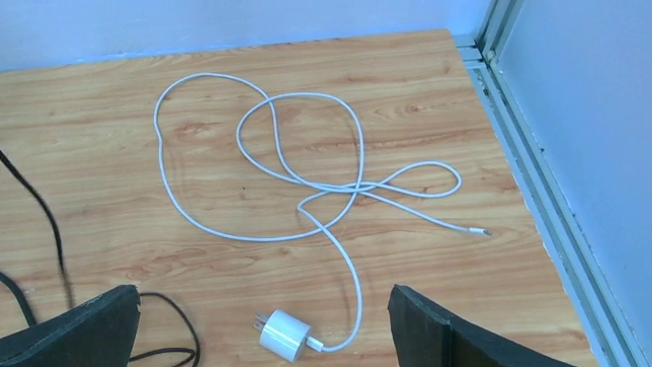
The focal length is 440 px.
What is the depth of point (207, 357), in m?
0.394
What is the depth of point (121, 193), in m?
0.494
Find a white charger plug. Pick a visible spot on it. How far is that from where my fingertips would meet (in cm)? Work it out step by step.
Where the fingertips would meet: at (262, 298), depth ≈ 14.9 cm
White charger plug: at (284, 334), depth ≈ 36.7 cm
Forward = object depth - fingertip depth = 36.7 - 14.9 = 21.8 cm
Right of the fingertips ≈ 1.1 cm
Down from the fingertips ≈ 5.9 cm
Total distance = sqrt(forward^2 + right^2 + down^2) = sqrt(21.8^2 + 1.1^2 + 5.9^2) = 22.6 cm
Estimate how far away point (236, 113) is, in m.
0.548
